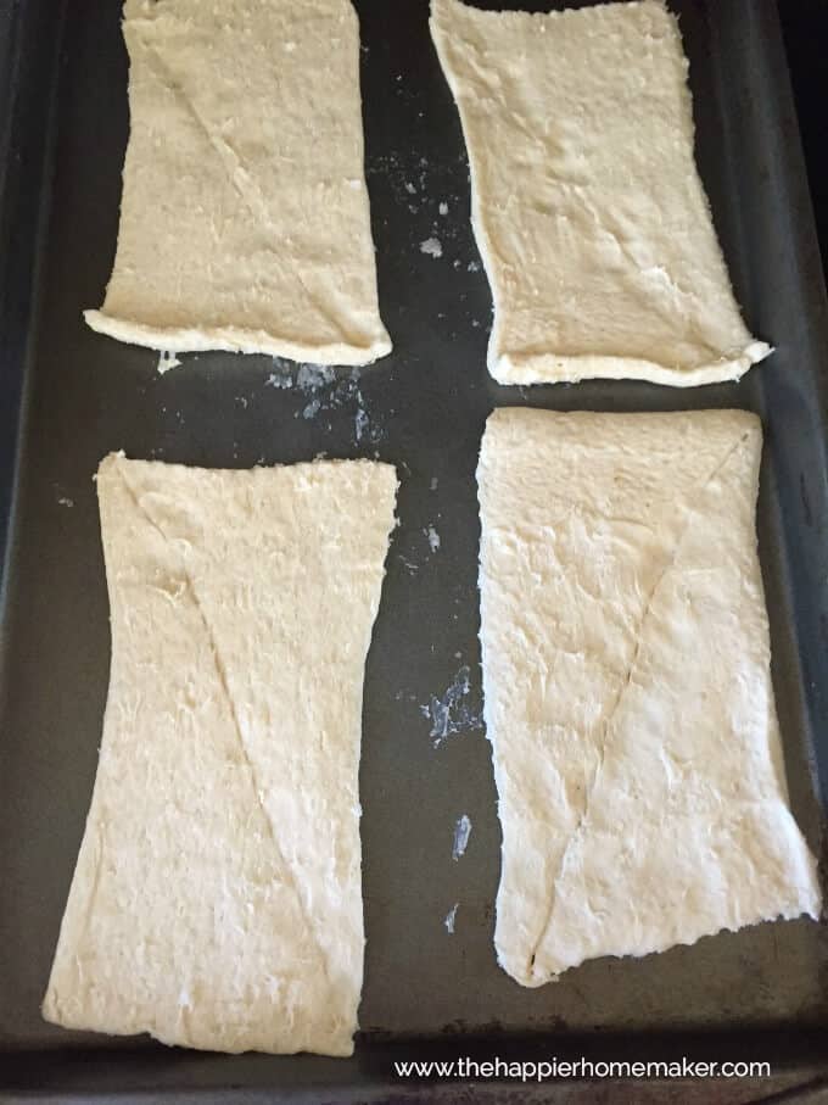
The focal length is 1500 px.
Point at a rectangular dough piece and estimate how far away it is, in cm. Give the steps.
Location: (228, 757)
Opposite edges: (203, 1044), (257, 469)
Size in pixels = √((257 - 203)² + (1044 - 469)²) = 578 px
Physical size ≈ 16.5 cm
Distance from the camera = focal length · physical size / size in pixels = 1500 · 16.5 / 578 = 42.8 cm
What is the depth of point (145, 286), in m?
0.468
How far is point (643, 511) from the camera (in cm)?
45.2
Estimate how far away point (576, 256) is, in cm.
47.5
